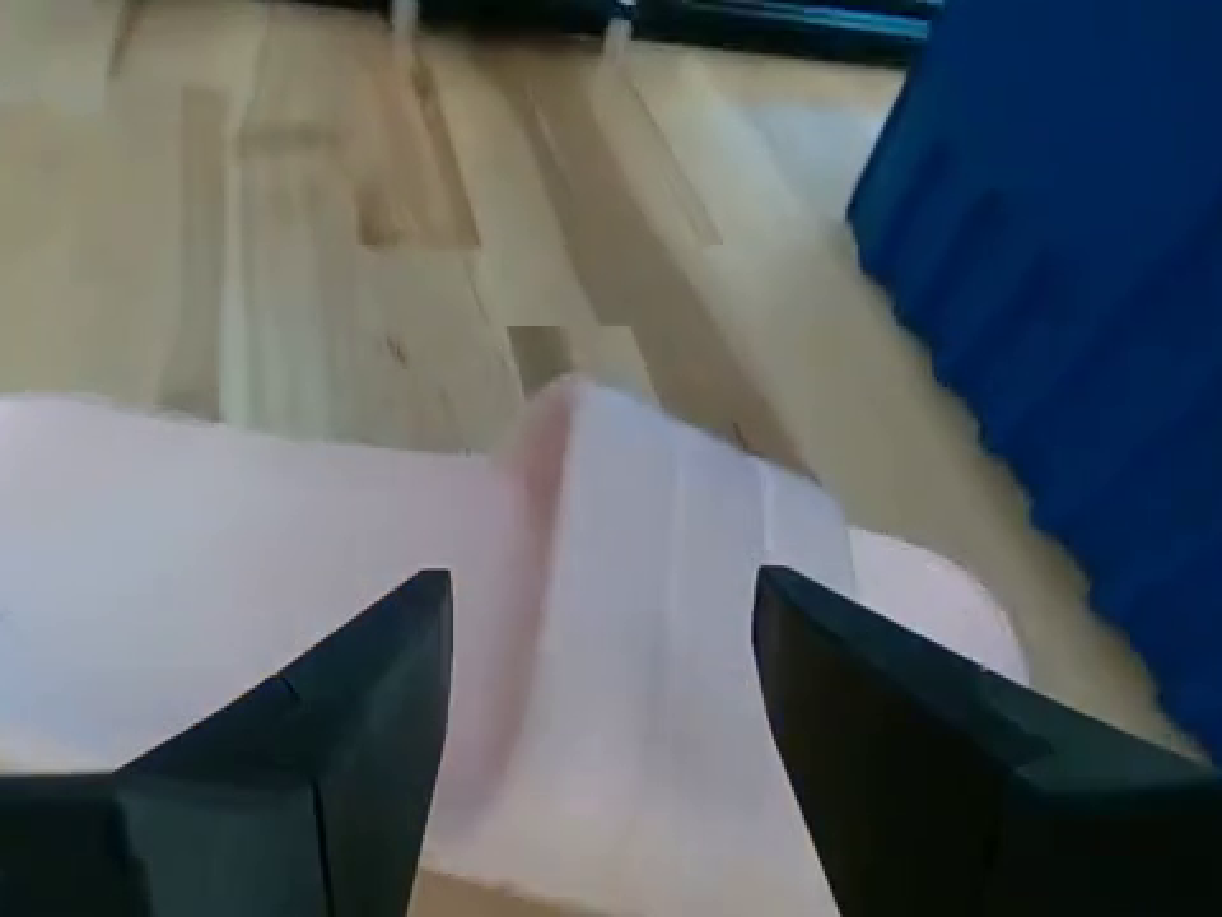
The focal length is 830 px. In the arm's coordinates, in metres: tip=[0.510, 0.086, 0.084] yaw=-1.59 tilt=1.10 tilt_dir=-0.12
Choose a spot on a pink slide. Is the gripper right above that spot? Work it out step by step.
Pink slide: at (92, 559)
Going straight down, the gripper lands at: (552, 726)
Gap right in the picture ~ -0.091 m
Gap up in the picture ~ 0.039 m
Picture right, in the arm's axes = (cos(yaw), sin(yaw)) = (cos(-1.59), sin(-1.59)) = (-0.019, -1.000)
Picture up, in the arm's axes = (-sin(yaw), cos(yaw)) = (1.000, -0.019)
Move = gap right * picture right + gap up * picture up = -0.091 * (-0.019, -1.000) + 0.039 * (1.000, -0.019) = (0.041, 0.090) m
Target = tip + move = (0.510, 0.086) + (0.041, 0.090) = (0.551, 0.176) m
Distance to move = sqrt(0.041**2 + 0.090**2) = 0.099 m
Lined up (within 0.02 m)? 0.099 >= 0.02, so no
